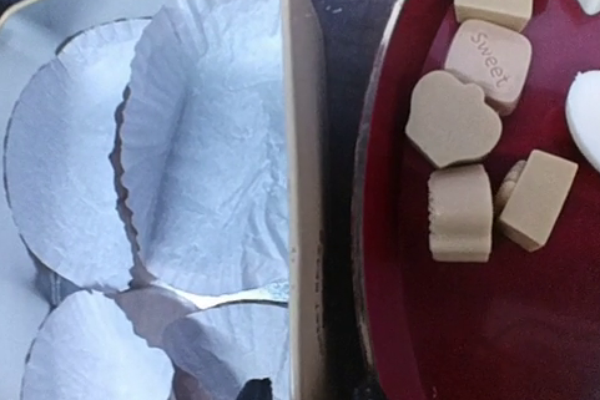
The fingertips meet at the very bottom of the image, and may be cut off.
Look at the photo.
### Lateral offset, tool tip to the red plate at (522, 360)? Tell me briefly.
My estimate is 6.1 cm to the right.

